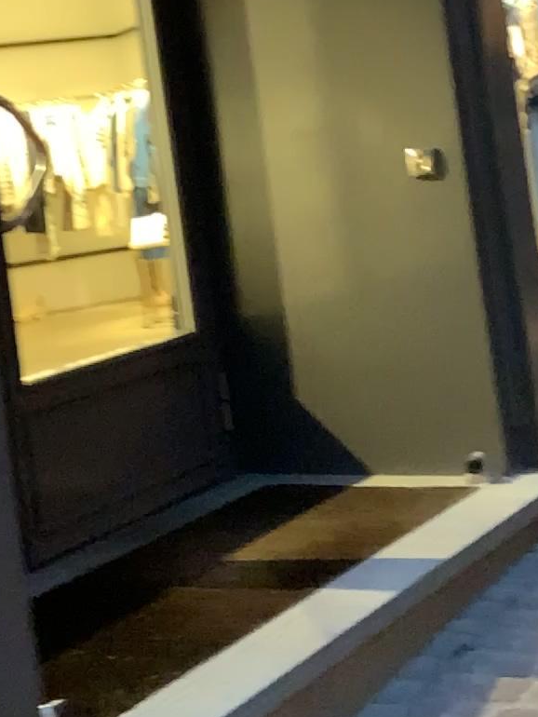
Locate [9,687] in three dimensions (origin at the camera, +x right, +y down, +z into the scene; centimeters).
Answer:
(-40, 50, 240)

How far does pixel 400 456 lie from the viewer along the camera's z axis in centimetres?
441

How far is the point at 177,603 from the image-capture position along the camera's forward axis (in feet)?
11.1

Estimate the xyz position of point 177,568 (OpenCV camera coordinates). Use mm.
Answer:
(-225, 508, 3746)

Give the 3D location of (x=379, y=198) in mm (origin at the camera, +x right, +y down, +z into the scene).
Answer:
(322, -461, 4275)

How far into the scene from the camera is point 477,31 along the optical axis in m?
4.09

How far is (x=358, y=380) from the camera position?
4.41 meters

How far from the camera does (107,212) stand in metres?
4.71

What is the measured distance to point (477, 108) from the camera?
4.11m

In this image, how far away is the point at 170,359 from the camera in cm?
442

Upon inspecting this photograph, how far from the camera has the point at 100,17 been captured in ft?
15.1

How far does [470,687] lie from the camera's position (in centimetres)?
315
